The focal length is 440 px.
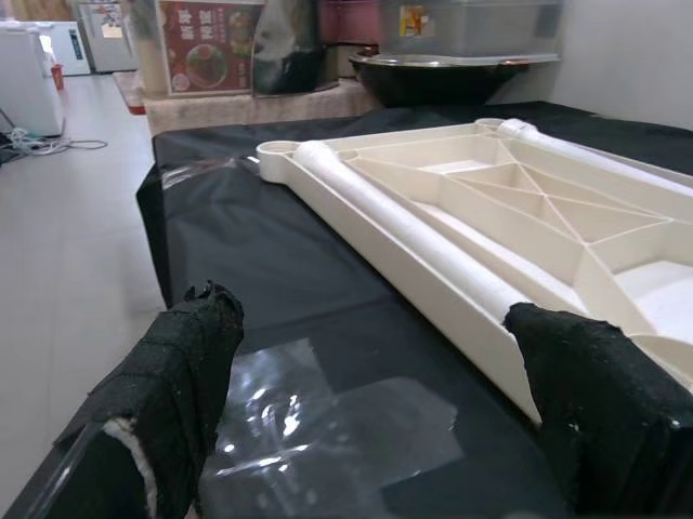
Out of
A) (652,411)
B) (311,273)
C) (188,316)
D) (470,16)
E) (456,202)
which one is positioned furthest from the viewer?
(470,16)

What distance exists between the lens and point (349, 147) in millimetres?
521

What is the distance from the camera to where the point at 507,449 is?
0.200 metres

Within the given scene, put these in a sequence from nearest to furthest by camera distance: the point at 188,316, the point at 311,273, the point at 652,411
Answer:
the point at 652,411 → the point at 188,316 → the point at 311,273

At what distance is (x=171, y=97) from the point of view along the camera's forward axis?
3.002 ft

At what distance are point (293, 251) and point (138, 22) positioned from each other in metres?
0.785

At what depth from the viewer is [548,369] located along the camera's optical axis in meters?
0.087

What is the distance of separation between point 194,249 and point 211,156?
24.8cm

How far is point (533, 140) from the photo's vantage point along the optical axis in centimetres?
53.9

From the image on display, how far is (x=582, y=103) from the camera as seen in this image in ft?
2.806

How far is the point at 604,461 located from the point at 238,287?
27.0 centimetres

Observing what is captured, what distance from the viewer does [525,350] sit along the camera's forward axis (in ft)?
0.320

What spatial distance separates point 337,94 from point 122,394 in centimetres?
105.7

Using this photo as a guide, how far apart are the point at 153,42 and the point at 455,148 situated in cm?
69.2

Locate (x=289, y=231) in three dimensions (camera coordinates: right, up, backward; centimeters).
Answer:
(-5.4, 2.4, -38.5)

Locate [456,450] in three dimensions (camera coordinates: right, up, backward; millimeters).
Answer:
(47, -86, -199)

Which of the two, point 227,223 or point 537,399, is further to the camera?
point 227,223

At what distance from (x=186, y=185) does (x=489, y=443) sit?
1.322 ft

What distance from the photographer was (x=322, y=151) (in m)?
0.448

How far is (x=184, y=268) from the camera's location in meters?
0.334

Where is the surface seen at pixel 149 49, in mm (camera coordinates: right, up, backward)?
(-409, 427, -890)

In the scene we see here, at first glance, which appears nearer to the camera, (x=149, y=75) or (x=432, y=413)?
(x=432, y=413)

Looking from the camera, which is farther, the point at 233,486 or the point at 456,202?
the point at 456,202
